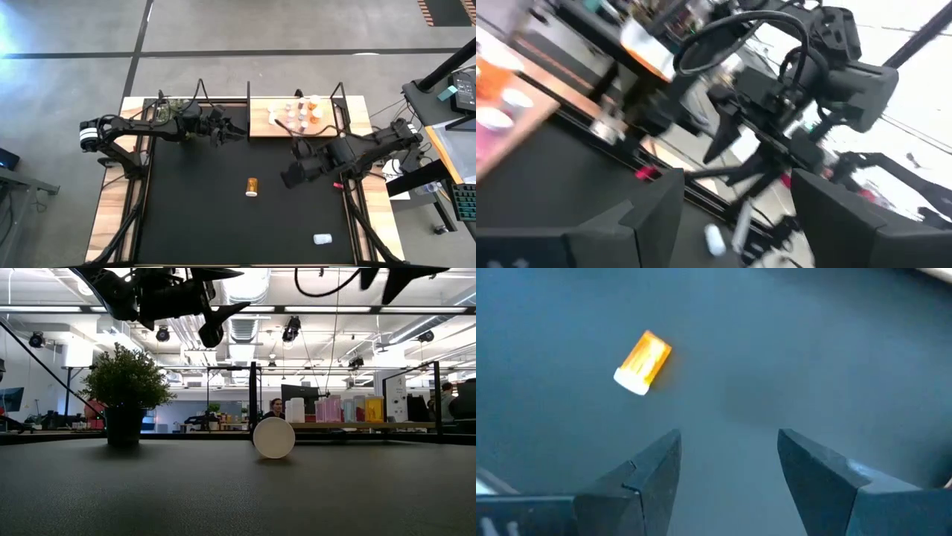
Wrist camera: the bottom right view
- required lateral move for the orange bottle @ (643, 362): Left
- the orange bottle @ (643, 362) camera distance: 30.3cm
